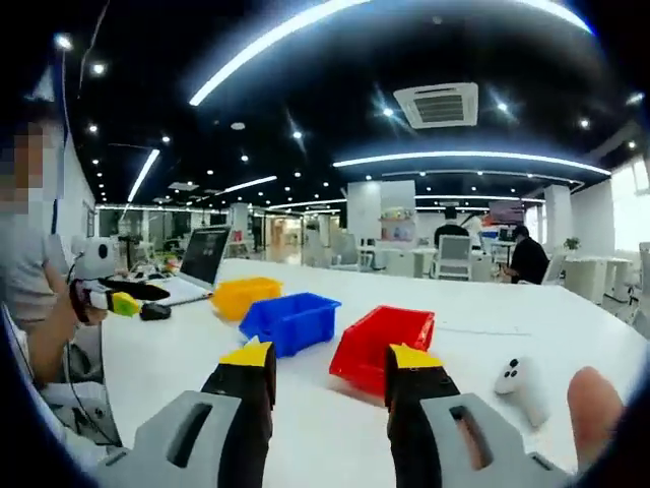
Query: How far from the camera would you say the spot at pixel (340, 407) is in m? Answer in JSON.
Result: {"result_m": 0.21}
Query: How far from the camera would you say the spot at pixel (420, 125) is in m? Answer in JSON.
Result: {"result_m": 2.26}
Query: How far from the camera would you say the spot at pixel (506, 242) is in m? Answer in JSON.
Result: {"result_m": 2.28}
